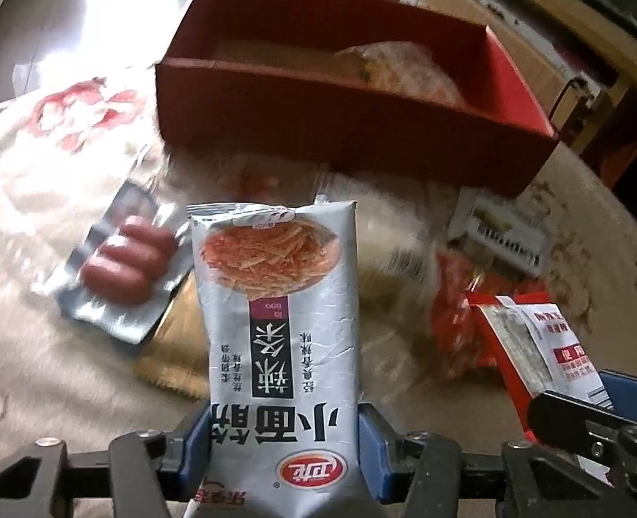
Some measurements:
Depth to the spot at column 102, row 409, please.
7.6 inches.
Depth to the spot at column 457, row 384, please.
9.7 inches.
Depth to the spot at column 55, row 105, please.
12.1 inches.
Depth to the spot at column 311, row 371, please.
5.5 inches.
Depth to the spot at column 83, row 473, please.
3.1 inches.
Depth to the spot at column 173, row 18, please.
40.2 inches.
